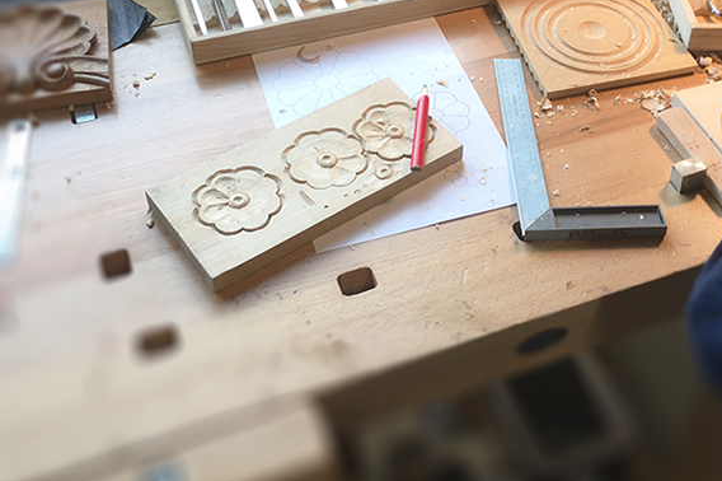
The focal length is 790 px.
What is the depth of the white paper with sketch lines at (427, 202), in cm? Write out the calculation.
Opposite edges: (277, 127), (470, 80)
Physical size across the line of sight: about 19.3 cm
Size in pixels = sqrt((470 - 277)^2 + (127 - 80)^2) = 199 px
Distance = focal length * physical size / size in pixels = 790 * 19.3 / 199 = 76.6 cm
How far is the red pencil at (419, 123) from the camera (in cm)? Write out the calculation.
Opposite edges: (425, 86), (416, 171)
Physical size across the line of sight: about 7.6 cm
Size in pixels = sqrt((425 - 416)^2 + (171 - 86)^2) = 85 px
Distance = focal length * physical size / size in pixels = 790 * 7.6 / 85 = 70.6 cm
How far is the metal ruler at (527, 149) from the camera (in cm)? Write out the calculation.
Opposite edges: (494, 59), (664, 236)
Physical size across the line of sight: about 20.7 cm
Size in pixels = sqrt((664 - 494)^2 + (236 - 59)^2) = 245 px
Distance = focal length * physical size / size in pixels = 790 * 20.7 / 245 = 66.7 cm
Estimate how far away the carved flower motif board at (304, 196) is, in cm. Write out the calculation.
Opposite edges: (181, 248), (437, 121)
Physical size across the line of sight: about 23.8 cm
Size in pixels = sqrt((437 - 181)^2 + (248 - 121)^2) = 286 px
Distance = focal length * physical size / size in pixels = 790 * 23.8 / 286 = 65.7 cm
